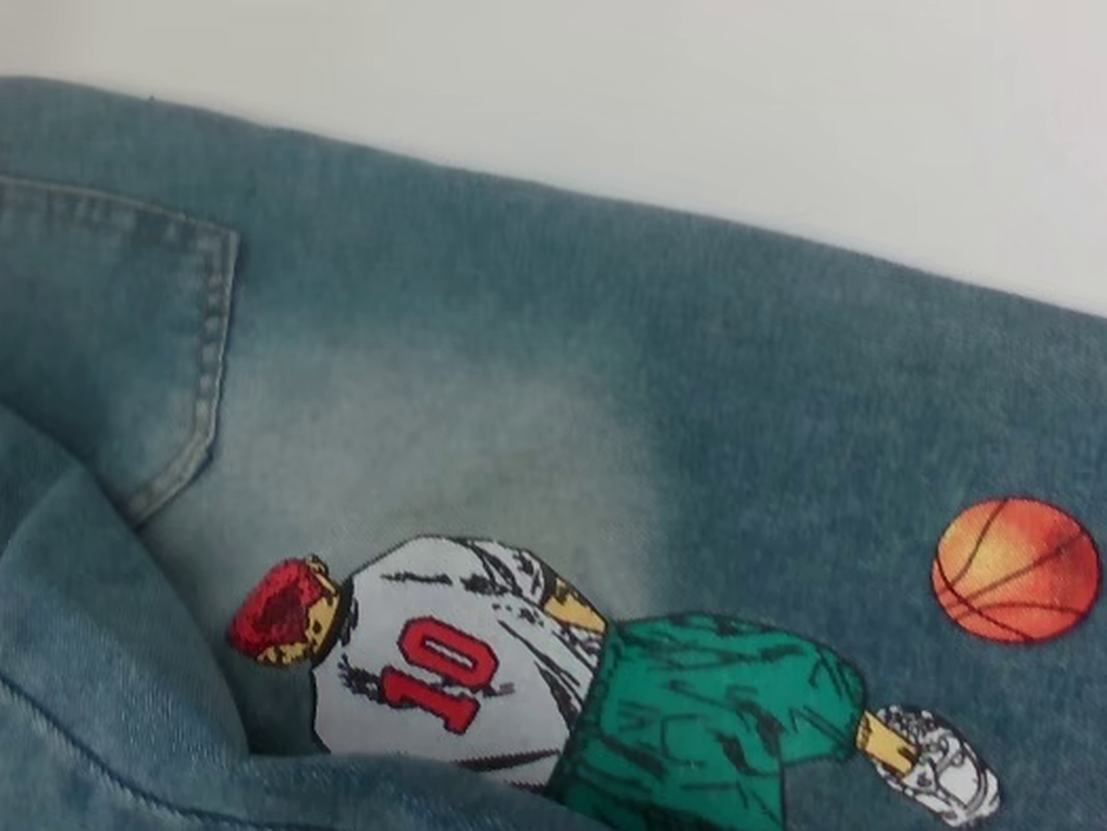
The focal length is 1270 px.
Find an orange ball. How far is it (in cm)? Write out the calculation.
Pixel: (1015, 559)
Edges: (1016, 498), (1016, 642)
Size in pixels = 642 - 498 = 144 px
Real size ≈ 2.6 cm
Depth = focal length * real size / size in pixels = 1270 * 2.6 / 144 = 22.9 cm
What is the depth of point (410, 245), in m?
0.320
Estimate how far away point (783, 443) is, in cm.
25.6
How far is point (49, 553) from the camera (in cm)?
31.1
